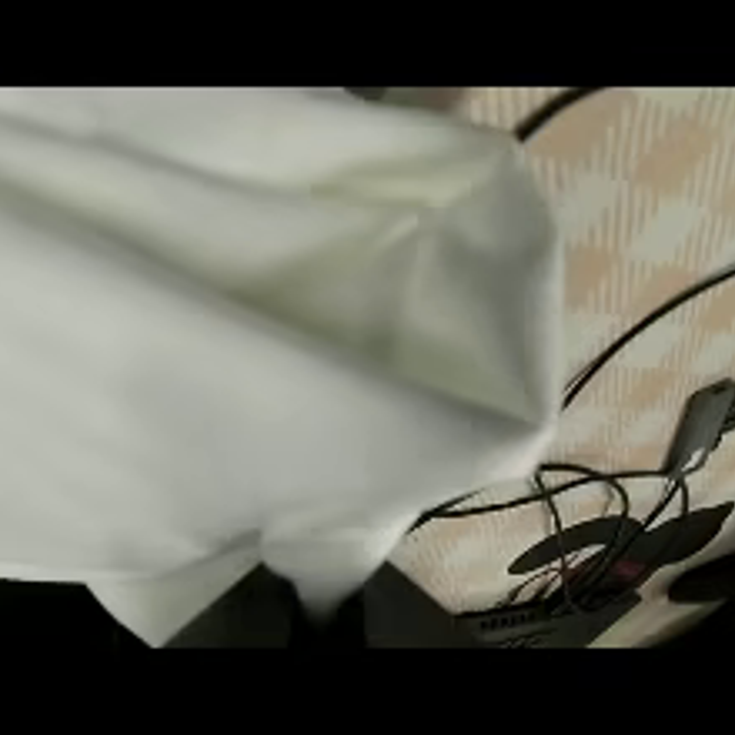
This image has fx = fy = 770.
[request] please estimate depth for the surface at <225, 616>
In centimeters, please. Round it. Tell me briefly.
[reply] The z-distance from the camera to the surface at <225, 616> is 14 cm.
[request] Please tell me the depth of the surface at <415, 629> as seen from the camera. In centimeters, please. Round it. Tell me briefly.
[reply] The range from the camera to the surface at <415, 629> is 14 cm.
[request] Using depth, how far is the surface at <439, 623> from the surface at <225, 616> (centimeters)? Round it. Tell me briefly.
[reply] The real-world distance between the surface at <439, 623> and the surface at <225, 616> is approximately 4 cm.
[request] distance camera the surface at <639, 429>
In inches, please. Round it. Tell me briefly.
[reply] From where the picture was taken, the surface at <639, 429> is about 22 in away.
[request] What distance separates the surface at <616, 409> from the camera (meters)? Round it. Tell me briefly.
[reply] The camera sees the surface at <616, 409> at a depth of 0.52 m.
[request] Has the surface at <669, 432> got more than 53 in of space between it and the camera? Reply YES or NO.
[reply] NO
